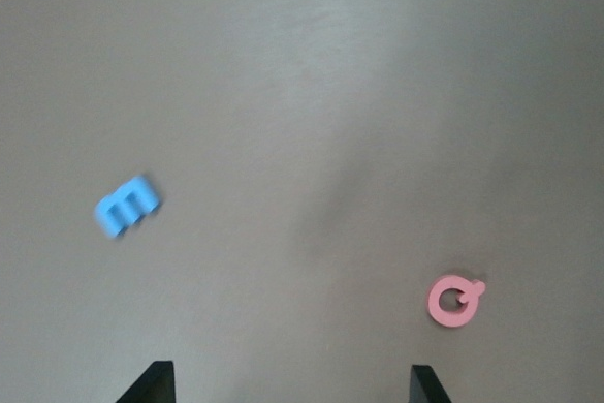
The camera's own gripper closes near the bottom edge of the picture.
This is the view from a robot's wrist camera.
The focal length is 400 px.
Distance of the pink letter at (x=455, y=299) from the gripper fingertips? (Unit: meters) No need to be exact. 0.14 m
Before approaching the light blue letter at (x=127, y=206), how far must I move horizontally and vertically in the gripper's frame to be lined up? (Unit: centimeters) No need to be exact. left 11 cm, up 7 cm
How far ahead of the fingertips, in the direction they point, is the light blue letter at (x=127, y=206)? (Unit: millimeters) 97 mm
